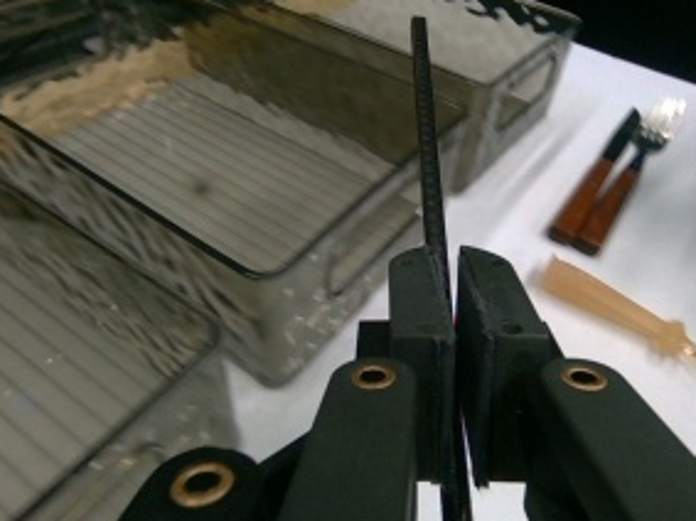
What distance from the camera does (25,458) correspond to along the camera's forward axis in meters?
0.217

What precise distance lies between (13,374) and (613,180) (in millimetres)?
355

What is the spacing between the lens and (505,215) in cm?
32.9

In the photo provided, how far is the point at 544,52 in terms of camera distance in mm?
332

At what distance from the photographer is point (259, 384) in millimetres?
244

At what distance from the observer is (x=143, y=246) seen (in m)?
0.228

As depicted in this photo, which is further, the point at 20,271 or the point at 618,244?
the point at 618,244

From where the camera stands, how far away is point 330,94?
327 millimetres

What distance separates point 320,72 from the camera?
0.320 m

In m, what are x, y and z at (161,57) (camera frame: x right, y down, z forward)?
(-0.136, -0.149, 0.405)

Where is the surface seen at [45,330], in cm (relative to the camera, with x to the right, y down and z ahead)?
(-13.7, 3.2, 25.7)

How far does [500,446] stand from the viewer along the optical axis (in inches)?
3.06

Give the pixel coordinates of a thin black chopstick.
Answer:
(426, 148)

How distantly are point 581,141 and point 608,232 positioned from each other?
4.32 inches

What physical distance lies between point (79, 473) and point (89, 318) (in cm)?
13.0

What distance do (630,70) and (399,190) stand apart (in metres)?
0.367

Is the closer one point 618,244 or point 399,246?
point 399,246

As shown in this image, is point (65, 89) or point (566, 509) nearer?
point (566, 509)
